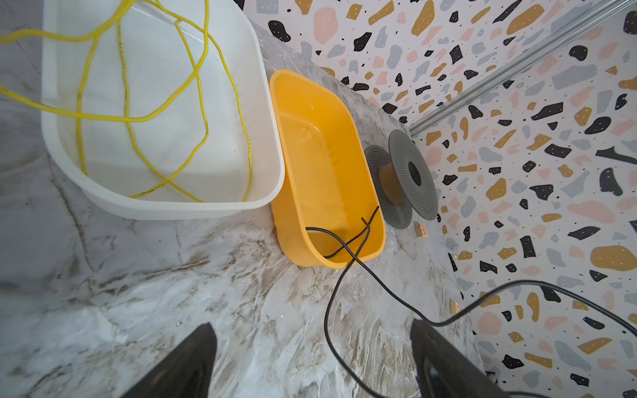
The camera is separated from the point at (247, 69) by 27 centimetres.
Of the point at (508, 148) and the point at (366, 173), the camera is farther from the point at (508, 148).
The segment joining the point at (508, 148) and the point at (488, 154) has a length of 4 centimetres.
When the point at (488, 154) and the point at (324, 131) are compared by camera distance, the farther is the point at (488, 154).
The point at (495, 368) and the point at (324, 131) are 77 centimetres apart.
